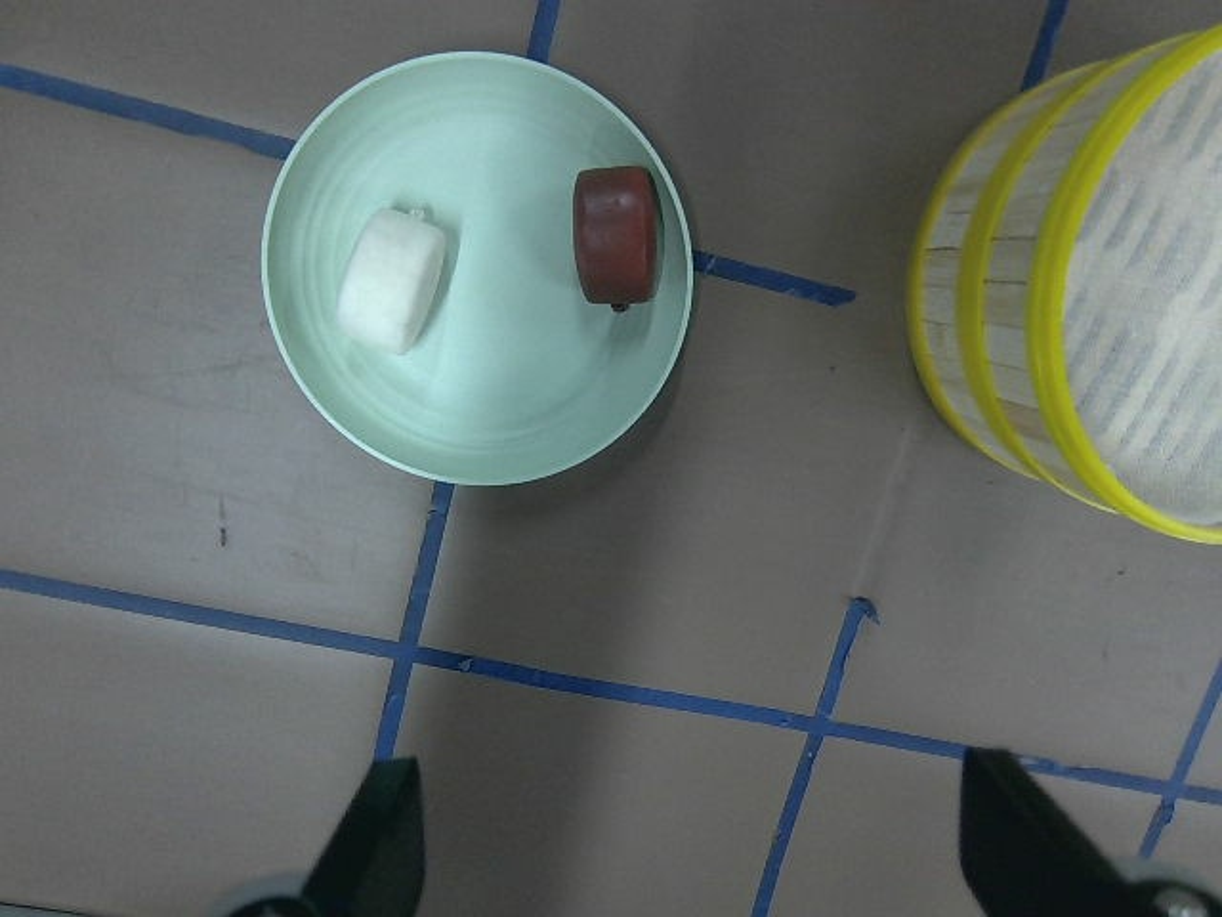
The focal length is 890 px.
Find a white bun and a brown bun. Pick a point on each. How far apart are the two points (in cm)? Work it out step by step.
White bun: pixel (396, 279), depth: about 39.9 cm
Brown bun: pixel (621, 235), depth: about 40.3 cm
Difference in the image plane: about 10.3 cm
Depth difference = 40.3 - 39.9 = 0.4 cm
Straight-line distance = sqrt(difference in the image plane^2 + depth difference^2) = sqrt(10.3^2 + 0.4^2) = 10.3 cm
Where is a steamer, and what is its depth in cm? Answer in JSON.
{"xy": [1043, 266], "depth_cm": 34.9}
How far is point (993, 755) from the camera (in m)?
0.139
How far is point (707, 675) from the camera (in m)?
0.524
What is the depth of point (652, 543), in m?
0.495
